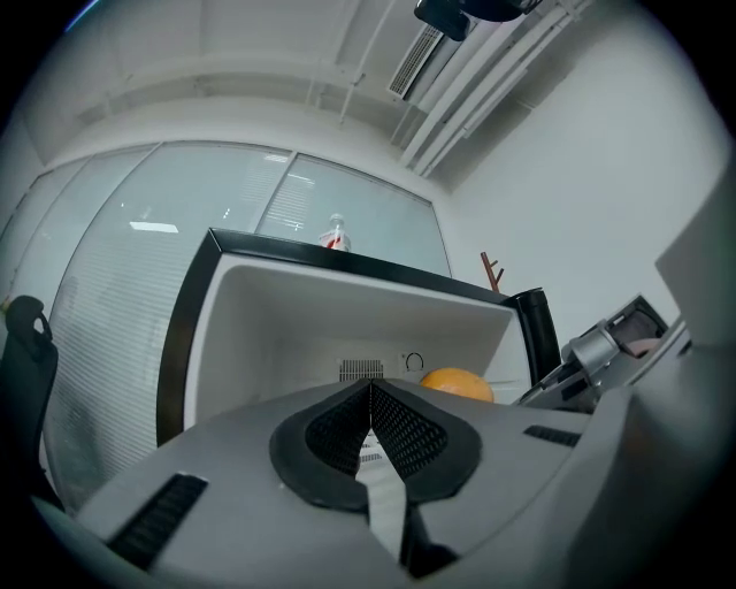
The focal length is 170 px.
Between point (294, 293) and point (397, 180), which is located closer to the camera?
point (294, 293)

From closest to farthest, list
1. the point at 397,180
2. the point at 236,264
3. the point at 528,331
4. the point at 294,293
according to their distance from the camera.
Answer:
the point at 236,264 < the point at 294,293 < the point at 528,331 < the point at 397,180

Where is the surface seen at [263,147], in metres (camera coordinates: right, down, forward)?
(-0.664, -0.918, 0.796)

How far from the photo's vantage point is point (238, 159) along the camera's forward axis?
27.64 inches

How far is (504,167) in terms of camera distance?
2.888ft

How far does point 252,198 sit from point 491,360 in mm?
1021

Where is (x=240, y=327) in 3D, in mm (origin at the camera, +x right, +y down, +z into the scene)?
(-107, 28, 124)

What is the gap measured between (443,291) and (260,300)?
0.174 metres

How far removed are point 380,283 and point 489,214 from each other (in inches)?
52.14

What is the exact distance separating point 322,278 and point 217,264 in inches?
2.96

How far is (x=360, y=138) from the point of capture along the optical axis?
1.231 m

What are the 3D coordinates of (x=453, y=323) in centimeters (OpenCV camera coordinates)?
(12.3, 4.4, 23.8)

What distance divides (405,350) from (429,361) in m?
0.067

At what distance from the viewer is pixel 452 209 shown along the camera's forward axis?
1323 mm

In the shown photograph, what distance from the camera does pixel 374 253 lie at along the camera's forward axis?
2.706ft

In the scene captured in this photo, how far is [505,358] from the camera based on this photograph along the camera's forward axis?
22.3 cm

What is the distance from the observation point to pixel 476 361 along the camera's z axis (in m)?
0.268

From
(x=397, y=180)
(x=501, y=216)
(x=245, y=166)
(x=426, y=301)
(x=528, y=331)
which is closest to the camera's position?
(x=426, y=301)

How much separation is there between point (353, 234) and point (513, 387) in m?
0.810

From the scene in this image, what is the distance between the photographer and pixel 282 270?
114 mm

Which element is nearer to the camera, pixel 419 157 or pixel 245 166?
pixel 245 166

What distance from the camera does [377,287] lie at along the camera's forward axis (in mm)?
139
